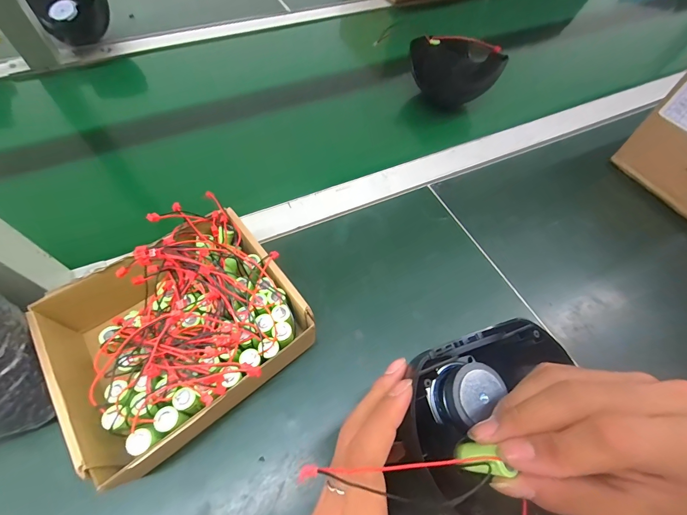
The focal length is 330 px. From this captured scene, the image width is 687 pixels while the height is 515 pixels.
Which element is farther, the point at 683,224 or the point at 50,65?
the point at 50,65

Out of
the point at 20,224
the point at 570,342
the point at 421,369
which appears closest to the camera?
the point at 421,369

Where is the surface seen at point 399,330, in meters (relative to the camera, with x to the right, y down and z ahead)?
(0.050, 0.065, 0.296)

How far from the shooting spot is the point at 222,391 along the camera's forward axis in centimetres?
21.3

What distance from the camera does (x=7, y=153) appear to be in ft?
1.879

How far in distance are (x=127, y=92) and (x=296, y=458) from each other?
27.30 inches

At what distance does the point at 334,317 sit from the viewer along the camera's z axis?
296 millimetres

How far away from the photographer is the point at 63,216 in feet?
2.213

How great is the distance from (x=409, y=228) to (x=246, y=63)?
0.702m

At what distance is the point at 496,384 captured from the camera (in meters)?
0.222

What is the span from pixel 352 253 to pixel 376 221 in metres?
0.049

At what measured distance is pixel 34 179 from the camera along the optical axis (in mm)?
619

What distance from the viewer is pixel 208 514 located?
21.9cm

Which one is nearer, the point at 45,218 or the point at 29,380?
the point at 29,380

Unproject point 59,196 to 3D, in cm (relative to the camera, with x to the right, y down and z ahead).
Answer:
(-57.0, -12.3, 66.0)

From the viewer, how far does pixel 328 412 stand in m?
0.259

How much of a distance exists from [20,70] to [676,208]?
0.917 m

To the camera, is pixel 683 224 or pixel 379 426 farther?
pixel 683 224

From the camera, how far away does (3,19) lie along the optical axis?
0.446m

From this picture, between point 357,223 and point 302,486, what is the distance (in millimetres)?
233

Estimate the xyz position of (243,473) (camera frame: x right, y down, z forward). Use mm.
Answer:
(-72, 155, 235)

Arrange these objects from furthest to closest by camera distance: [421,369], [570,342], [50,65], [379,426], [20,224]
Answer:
[20,224] → [50,65] → [570,342] → [421,369] → [379,426]

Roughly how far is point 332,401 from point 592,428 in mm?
174
